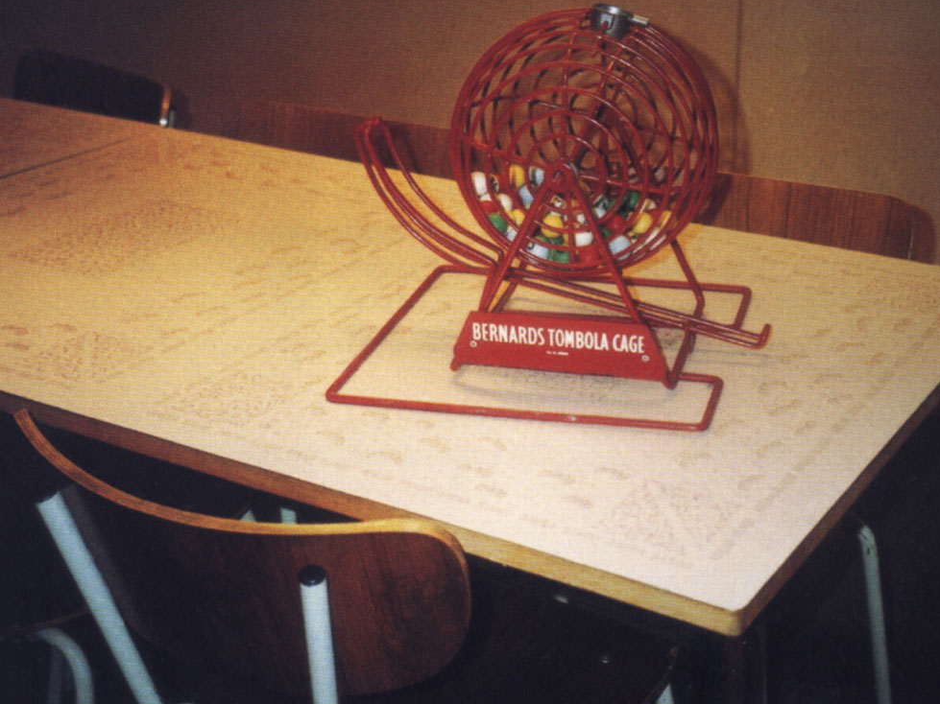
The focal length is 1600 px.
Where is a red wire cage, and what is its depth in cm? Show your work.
Pixel: (570, 208)
Endpoints: (549, 419), (588, 8)
Size in pixels = sqrt((588 - 549)**2 + (419 - 8)**2) = 413 px
True size ~ 44.0 cm
Depth = focal length * true size / size in pixels = 1600 * 44.0 / 413 = 170.5 cm
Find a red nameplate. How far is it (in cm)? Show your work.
Pixel: (560, 344)
Endpoints: (456, 340), (662, 356)
Size in pixels = sqrt((662 - 456)**2 + (356 - 340)**2) = 207 px
True size ~ 22.0 cm
Depth = focal length * true size / size in pixels = 1600 * 22.0 / 207 = 170.0 cm
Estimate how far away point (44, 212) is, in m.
2.214
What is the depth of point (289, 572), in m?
1.429
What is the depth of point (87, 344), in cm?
181.8
